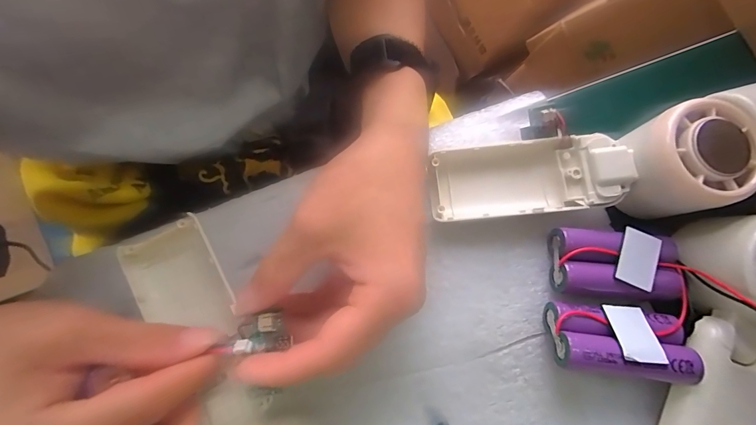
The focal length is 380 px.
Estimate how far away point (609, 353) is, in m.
0.18
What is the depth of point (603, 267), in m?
0.20
